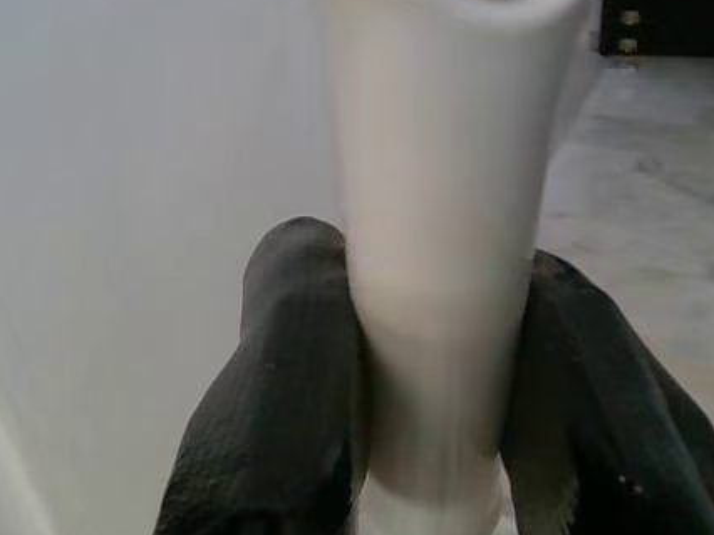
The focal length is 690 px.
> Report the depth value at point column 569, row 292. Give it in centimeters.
~7.3 cm
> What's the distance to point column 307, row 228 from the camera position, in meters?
~0.091 m
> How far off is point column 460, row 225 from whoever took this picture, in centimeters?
~6.4 cm
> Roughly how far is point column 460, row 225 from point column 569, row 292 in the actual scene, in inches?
~0.7 in
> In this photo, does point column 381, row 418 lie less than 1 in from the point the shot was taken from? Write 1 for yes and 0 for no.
0
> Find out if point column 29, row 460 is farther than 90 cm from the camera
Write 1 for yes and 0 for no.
0
